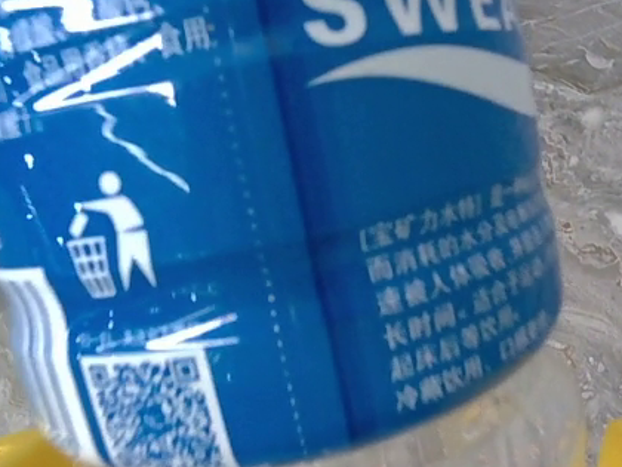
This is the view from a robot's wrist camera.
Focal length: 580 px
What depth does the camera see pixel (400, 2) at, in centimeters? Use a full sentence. From the lens, pixel (400, 2) is about 5.5 cm away.
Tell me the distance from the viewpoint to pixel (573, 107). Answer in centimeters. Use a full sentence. From where the picture was taken, pixel (573, 107) is about 42.8 cm away.
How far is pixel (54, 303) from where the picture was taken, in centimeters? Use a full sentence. Measured from the camera, pixel (54, 303) is 6.2 cm away.
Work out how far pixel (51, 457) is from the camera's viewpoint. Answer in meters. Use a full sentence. The range from the camera to pixel (51, 457) is 0.090 m.
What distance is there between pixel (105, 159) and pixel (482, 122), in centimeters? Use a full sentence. The actual distance between pixel (105, 159) and pixel (482, 122) is close to 3.9 cm.
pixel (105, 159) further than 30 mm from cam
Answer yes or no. yes
